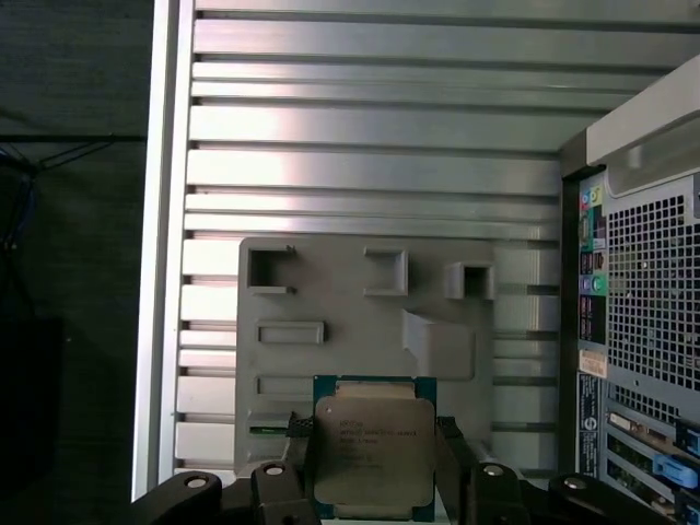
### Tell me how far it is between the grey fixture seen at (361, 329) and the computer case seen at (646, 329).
around 20.4 centimetres

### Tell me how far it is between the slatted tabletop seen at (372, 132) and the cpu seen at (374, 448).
around 29.5 centimetres

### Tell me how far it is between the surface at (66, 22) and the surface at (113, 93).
around 26.0 centimetres

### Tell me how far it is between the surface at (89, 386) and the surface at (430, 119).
around 122.7 centimetres

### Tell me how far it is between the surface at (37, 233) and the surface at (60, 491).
around 72.4 centimetres

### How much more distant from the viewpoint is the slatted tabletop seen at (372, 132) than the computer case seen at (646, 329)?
around 10.7 centimetres

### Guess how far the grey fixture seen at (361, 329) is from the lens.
around 37.0 centimetres

